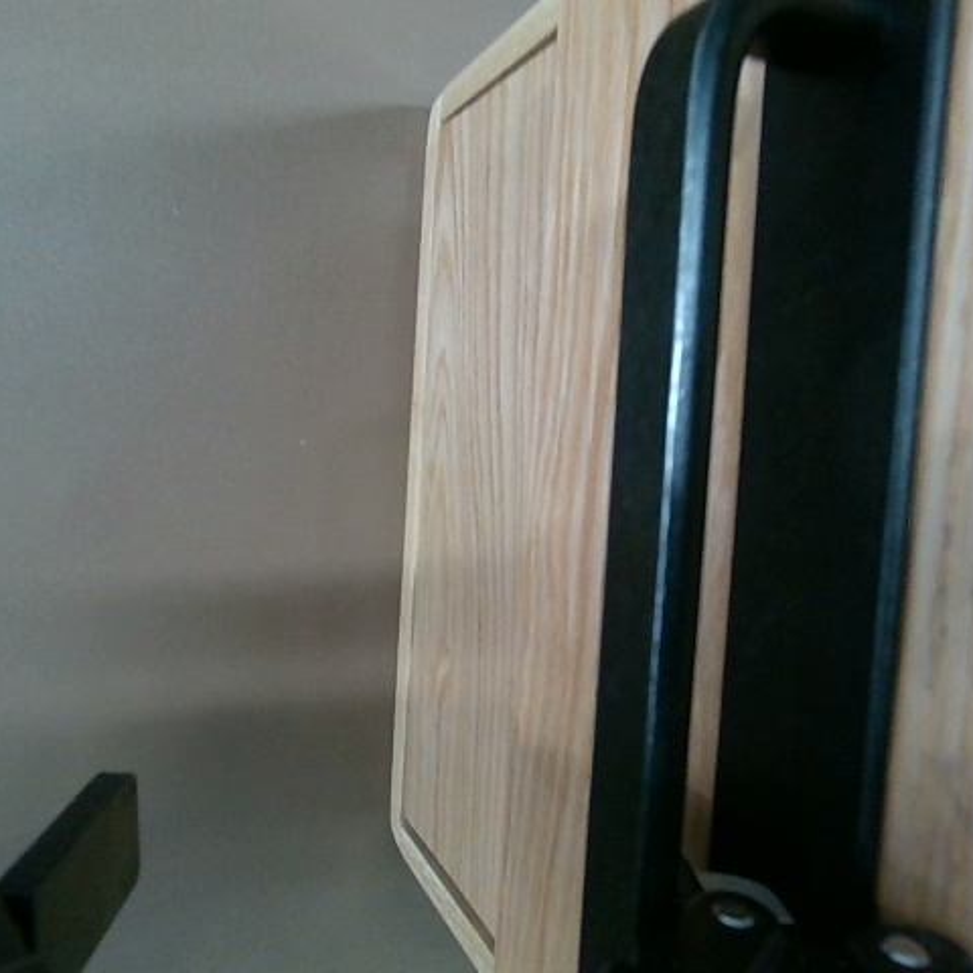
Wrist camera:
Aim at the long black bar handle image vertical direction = up
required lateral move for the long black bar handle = right
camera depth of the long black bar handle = 10.4cm
